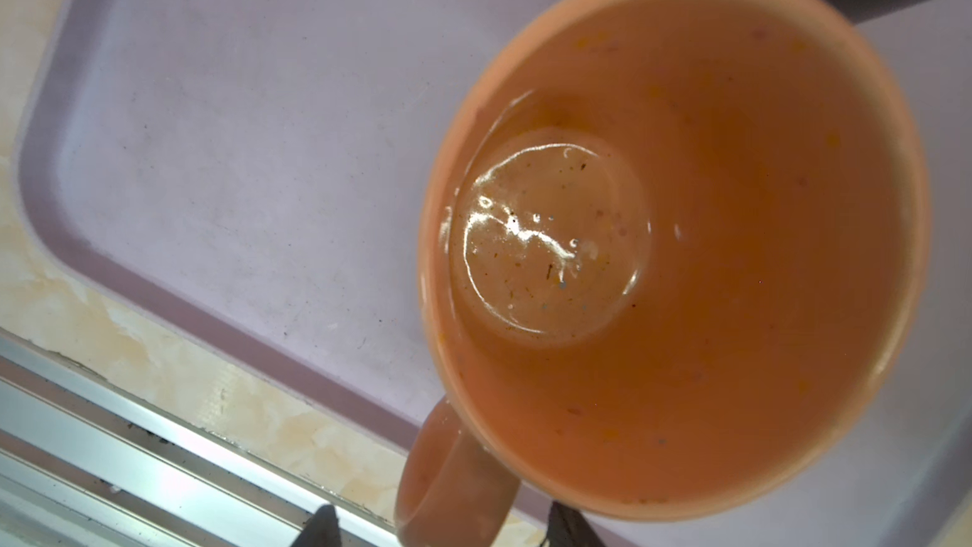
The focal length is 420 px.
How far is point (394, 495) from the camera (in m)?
0.186
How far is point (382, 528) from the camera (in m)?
0.190
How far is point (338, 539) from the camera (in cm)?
9.3
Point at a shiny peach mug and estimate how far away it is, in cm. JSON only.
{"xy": [674, 254], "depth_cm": 14.2}
